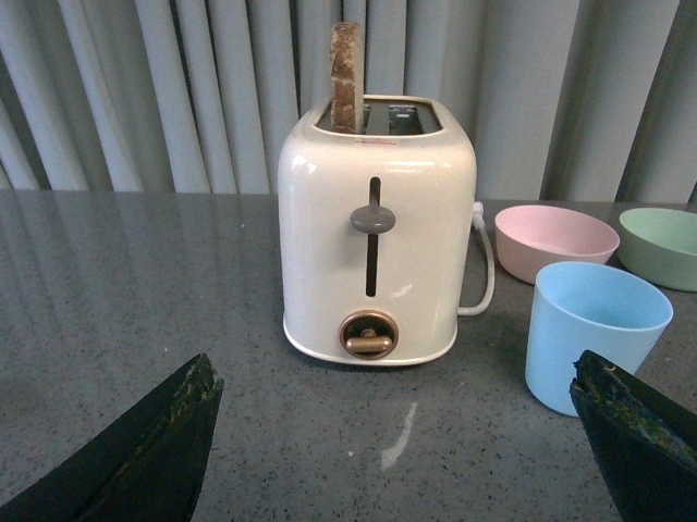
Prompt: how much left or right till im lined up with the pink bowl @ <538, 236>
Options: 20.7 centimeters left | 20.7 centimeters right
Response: 20.7 centimeters right

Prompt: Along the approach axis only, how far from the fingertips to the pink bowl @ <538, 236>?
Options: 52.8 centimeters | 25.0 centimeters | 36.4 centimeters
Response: 36.4 centimeters

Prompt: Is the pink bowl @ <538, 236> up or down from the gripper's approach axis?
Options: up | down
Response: down

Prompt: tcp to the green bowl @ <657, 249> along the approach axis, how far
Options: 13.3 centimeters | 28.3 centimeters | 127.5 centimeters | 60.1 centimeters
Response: 28.3 centimeters

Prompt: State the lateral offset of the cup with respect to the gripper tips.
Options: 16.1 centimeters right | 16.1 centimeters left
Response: 16.1 centimeters right

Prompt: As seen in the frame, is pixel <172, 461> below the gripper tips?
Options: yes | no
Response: yes

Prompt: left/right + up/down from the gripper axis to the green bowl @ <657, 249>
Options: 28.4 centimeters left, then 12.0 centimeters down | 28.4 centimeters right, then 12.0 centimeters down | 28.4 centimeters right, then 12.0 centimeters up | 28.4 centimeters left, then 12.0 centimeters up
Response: 28.4 centimeters right, then 12.0 centimeters down

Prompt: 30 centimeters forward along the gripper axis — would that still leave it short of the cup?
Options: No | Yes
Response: No

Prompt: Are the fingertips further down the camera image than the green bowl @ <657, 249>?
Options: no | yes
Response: yes

